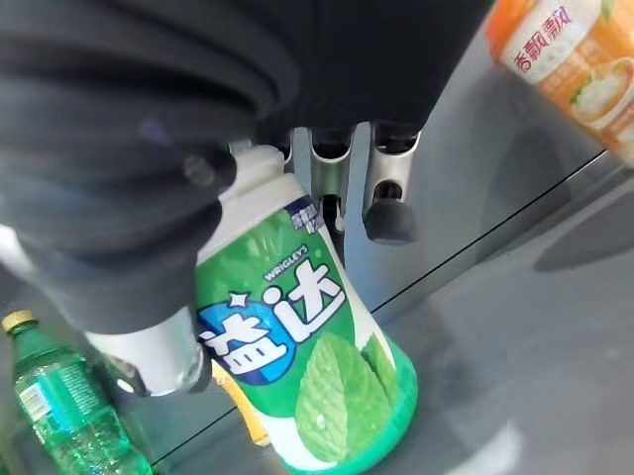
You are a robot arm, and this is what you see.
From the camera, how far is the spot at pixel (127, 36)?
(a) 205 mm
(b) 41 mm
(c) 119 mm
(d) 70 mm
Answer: b
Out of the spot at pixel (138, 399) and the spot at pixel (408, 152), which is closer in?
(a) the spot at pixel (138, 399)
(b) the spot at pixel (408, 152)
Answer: b
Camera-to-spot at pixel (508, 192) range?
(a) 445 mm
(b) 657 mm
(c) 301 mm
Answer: c
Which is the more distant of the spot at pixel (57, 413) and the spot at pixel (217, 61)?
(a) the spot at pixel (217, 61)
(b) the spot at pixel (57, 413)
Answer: b
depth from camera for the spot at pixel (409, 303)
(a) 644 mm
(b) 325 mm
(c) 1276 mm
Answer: b
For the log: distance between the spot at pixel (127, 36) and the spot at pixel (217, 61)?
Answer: 13 mm.
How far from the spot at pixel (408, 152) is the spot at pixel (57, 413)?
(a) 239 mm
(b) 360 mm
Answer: b
